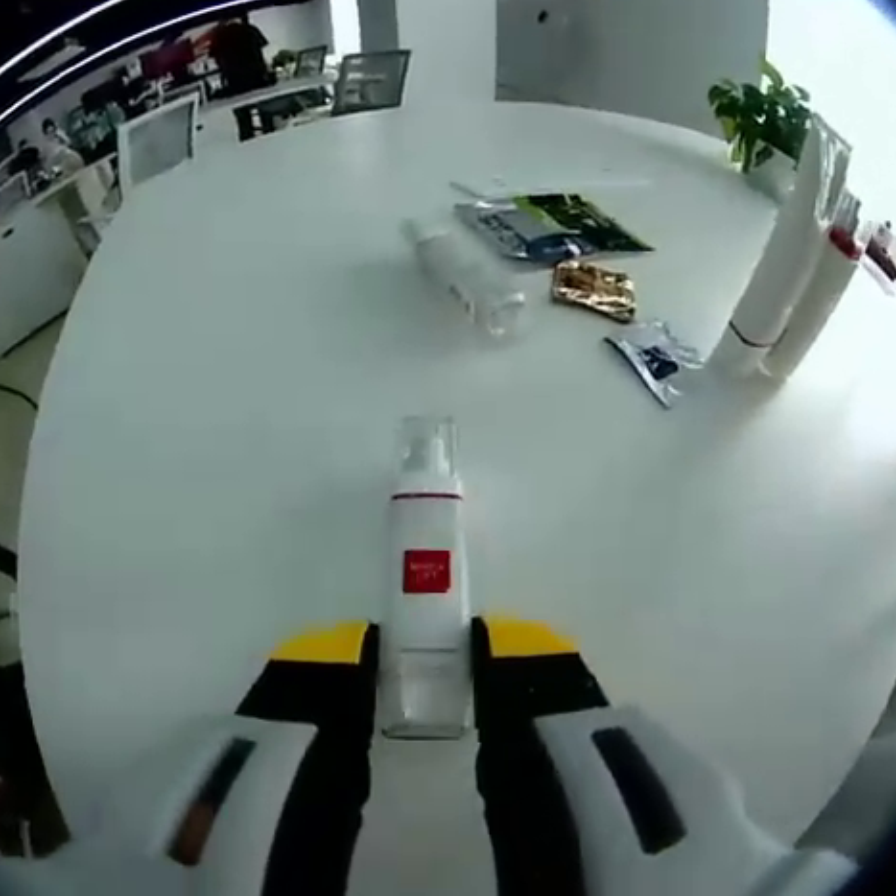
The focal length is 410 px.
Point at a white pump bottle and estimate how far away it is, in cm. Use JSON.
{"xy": [426, 599], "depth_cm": 11.2}
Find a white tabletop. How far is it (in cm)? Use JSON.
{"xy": [204, 400], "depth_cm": 22.1}
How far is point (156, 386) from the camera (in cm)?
23.3
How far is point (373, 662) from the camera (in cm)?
9.8
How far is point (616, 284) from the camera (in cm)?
25.7
